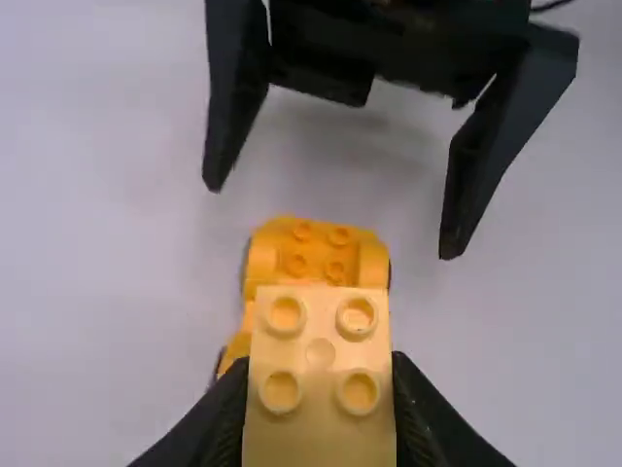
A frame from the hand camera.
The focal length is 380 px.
Prompt: Judge whether the paler yellow block @ 321,341 lies more than 4 cm away from the camera. Return JSON.
Response: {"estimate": true}

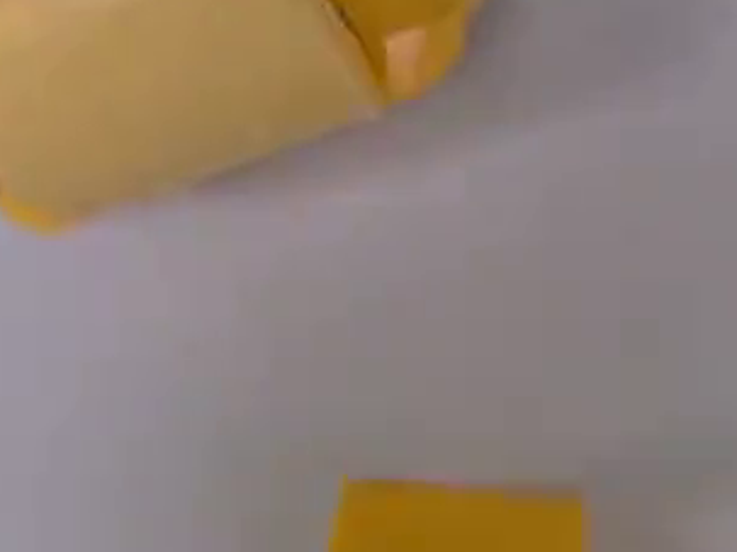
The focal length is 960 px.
Prompt: Judge whether the point at 273,482 lies more than 7 cm away from the camera. Return JSON.
Response: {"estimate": true}

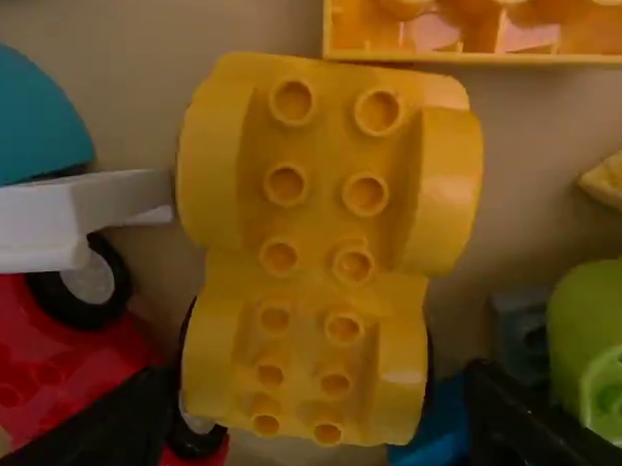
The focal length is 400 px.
Prompt: Judge whether the red wheeled car @ 40,348 lies more than 20 cm away from the camera. Return JSON.
Response: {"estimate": false}

